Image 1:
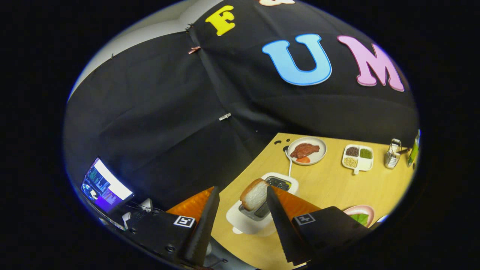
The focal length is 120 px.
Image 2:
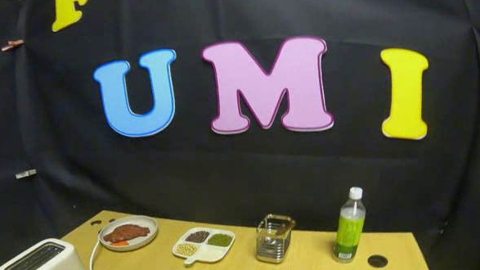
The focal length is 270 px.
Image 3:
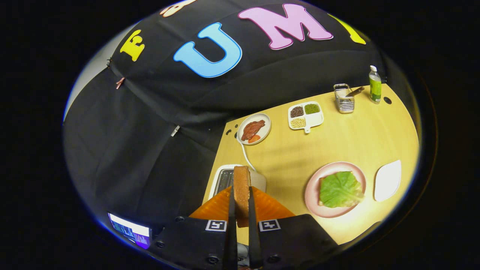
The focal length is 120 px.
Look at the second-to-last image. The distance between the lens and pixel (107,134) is 91 centimetres.
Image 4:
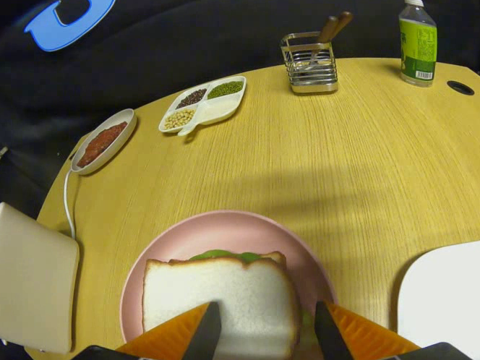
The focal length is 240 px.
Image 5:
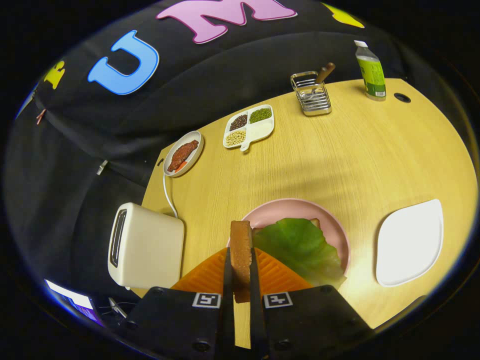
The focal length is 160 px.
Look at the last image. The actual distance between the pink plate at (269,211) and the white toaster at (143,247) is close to 27 centimetres.
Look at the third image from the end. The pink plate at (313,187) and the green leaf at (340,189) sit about 10 centimetres from each other.
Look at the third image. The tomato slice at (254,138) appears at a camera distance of 62 centimetres.
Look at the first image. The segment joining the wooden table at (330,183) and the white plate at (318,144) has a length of 28 centimetres.
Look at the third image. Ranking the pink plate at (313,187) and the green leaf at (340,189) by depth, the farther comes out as the pink plate.
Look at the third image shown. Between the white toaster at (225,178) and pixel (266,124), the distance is 40 centimetres.
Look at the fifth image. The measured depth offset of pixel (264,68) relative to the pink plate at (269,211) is 14 centimetres.
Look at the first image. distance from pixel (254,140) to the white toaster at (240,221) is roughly 87 centimetres
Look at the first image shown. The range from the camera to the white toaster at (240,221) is 24 centimetres.
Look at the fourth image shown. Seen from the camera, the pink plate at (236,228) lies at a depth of 21 centimetres.
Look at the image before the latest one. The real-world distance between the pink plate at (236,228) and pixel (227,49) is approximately 49 centimetres.
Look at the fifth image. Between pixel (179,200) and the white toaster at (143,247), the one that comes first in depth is the white toaster at (143,247).
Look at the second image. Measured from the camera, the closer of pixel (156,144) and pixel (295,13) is pixel (295,13).
